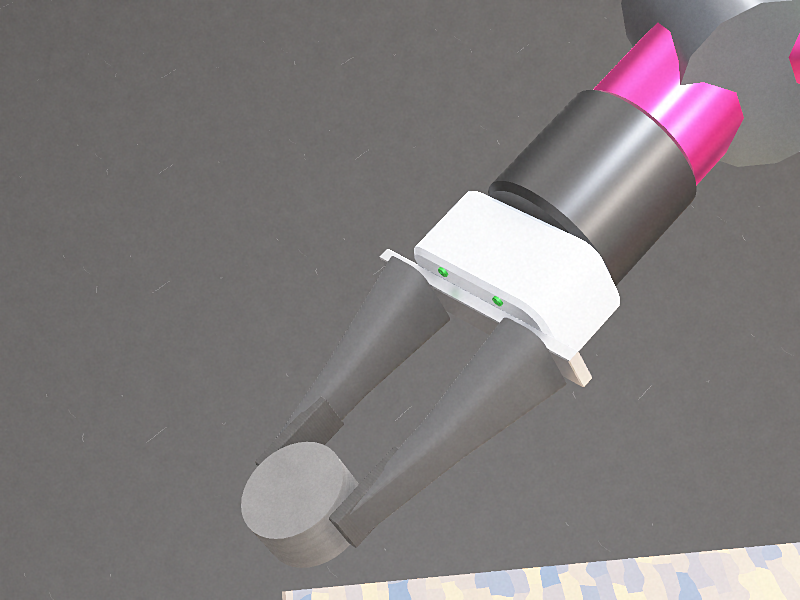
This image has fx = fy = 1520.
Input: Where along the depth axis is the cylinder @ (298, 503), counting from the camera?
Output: Approximately 60 cm.
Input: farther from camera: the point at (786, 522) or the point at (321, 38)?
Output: It's the point at (321, 38).
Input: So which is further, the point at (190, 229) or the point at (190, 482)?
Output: Farther: the point at (190, 229)
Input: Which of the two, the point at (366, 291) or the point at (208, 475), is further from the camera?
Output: The point at (366, 291) sits farther back.
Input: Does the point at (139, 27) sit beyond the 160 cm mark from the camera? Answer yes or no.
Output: Yes
